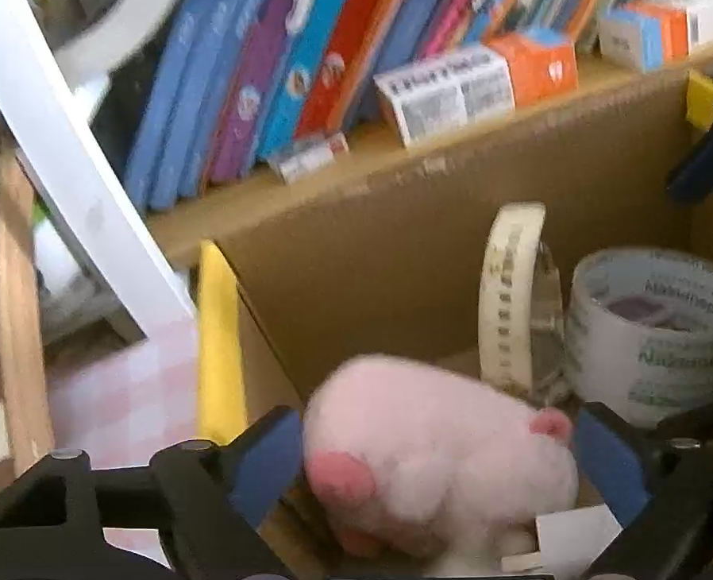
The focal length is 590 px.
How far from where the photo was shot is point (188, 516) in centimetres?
7.8

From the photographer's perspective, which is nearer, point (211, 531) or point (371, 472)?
point (211, 531)

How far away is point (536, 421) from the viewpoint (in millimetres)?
208

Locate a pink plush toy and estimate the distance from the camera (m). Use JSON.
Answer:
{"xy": [440, 455], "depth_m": 0.196}

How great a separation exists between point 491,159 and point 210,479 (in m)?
0.190

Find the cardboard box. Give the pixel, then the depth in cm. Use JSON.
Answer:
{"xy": [408, 233], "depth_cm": 25.4}

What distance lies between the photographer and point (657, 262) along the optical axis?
0.240 m

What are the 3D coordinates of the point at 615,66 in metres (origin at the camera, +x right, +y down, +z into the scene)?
(0.204, -0.181, 0.418)

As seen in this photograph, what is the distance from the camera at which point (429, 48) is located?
421 millimetres

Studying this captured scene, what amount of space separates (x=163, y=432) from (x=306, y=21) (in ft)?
0.954

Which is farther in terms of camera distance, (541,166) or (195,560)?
(541,166)

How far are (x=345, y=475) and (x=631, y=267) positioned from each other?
0.507 feet

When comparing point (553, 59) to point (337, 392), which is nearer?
point (337, 392)

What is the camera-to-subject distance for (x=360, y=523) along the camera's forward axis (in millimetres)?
204

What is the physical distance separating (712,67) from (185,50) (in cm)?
41.9

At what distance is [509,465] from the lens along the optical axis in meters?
0.196

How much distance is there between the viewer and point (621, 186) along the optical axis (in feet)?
0.836

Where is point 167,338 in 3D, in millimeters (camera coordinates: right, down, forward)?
(-132, 34, 399)

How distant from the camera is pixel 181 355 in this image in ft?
1.251
